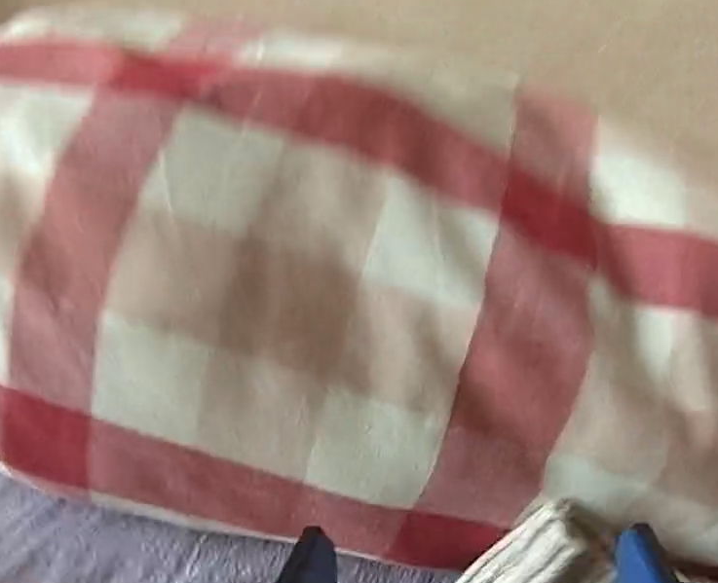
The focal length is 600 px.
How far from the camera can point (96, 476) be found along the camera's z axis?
0.175m

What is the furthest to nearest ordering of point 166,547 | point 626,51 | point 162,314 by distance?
point 626,51
point 166,547
point 162,314

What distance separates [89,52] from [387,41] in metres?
0.151

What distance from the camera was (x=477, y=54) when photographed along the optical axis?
0.889 ft

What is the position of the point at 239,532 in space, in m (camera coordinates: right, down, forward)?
(-0.043, 0.079, 0.188)

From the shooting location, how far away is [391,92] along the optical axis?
18.4 cm

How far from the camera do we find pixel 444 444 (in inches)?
6.63

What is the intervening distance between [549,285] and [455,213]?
0.035 meters

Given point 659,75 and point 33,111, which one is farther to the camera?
point 659,75

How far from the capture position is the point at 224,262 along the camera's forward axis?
163mm

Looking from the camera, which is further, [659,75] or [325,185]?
[659,75]

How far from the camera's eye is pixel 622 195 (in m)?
0.198

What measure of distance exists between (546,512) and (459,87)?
0.144 meters

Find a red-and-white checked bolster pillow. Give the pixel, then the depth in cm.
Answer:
[326, 312], 16.5 cm

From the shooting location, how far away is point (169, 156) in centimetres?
16.6

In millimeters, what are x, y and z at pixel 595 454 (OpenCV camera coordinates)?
(71, 49, 168)

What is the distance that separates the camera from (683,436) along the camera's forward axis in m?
0.167

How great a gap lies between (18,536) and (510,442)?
0.578 feet
